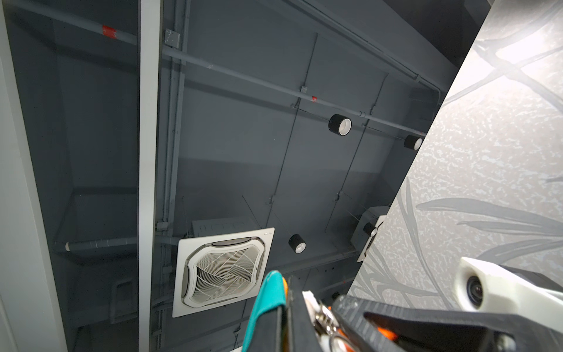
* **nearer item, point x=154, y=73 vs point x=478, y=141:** point x=478, y=141
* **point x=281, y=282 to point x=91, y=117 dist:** 244.1 centimetres
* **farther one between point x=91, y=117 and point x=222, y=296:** point x=222, y=296
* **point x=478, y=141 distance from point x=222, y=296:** 241.6 centimetres
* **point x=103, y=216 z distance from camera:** 214.1 centimetres
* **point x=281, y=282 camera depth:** 8.5 centimetres
